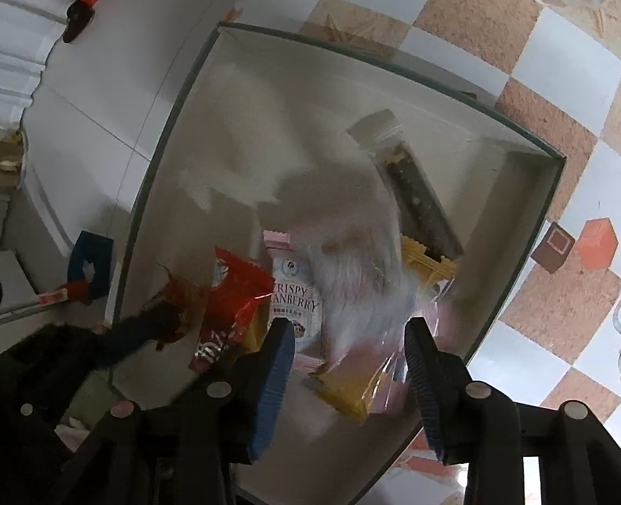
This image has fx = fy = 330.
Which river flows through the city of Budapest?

The Danube

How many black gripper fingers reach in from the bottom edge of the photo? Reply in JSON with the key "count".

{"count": 2}

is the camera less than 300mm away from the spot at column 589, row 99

yes

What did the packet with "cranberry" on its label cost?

The photo can't tell us that.

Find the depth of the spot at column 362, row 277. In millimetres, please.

165

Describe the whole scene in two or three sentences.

A gripper with two black fingers reaches over an open, pale box holding a handful of packets, some of them blurred. The box sits on a floor or surface with plain white tiles on one side and a tan-and-white checkered pattern on the other. A few small objects lie outside the box, including a reddish block at the right.

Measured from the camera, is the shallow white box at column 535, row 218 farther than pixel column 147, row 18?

no

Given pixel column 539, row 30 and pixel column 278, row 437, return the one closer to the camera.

pixel column 539, row 30

